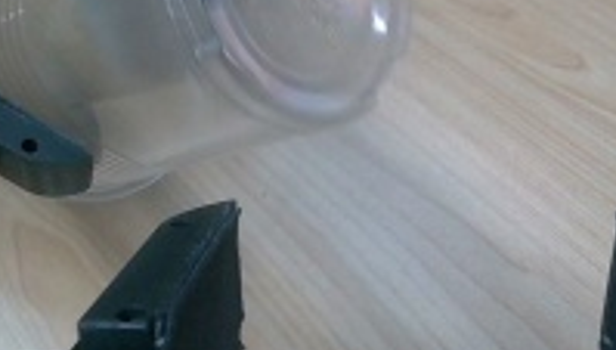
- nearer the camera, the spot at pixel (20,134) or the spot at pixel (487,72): spot at pixel (20,134)
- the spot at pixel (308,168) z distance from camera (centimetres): 27.1
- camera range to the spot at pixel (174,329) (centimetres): 7.3
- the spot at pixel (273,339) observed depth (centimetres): 23.2
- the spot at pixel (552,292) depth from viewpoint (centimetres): 23.2
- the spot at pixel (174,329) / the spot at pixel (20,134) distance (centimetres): 8.4
